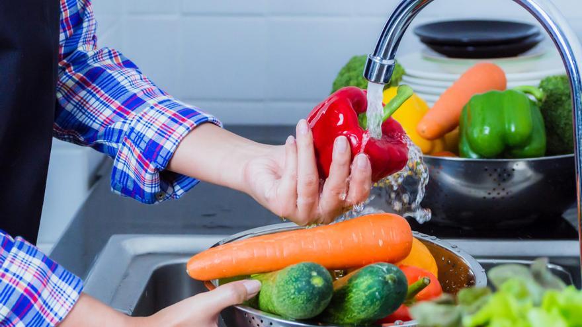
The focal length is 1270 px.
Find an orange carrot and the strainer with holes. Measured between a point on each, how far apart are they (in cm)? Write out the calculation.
Orange carrot: at (309, 247), depth ~ 115.6 cm
Strainer with holes: at (498, 190), depth ~ 137.4 cm
Difference across the image ~ 21.3 cm
Depth difference = 137.4 - 115.6 = 21.8 cm
Total distance = sqrt(difference across the image**2 + depth difference**2) = sqrt(21.3**2 + 21.8**2) = 30.5 cm
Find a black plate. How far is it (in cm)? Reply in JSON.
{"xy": [475, 32], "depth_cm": 177.2}
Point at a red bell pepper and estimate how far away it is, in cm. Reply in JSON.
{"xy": [356, 133], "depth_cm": 114.0}
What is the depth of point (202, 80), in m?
1.985
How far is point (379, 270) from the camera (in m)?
1.052
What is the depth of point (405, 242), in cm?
115.2
